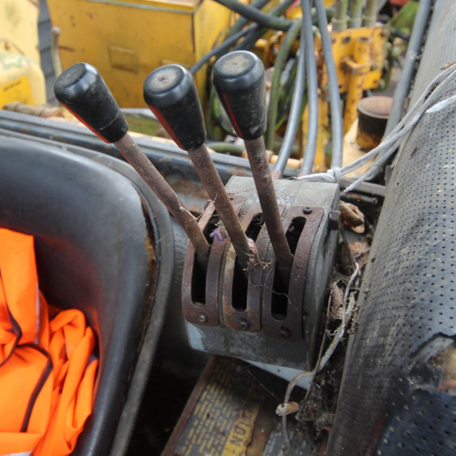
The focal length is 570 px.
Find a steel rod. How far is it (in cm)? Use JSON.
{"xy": [267, 199], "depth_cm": 49.4}
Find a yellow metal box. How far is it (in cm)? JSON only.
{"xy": [139, 17], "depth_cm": 132.9}
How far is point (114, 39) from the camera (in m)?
1.398
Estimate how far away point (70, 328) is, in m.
0.769
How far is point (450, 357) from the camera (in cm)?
41.2
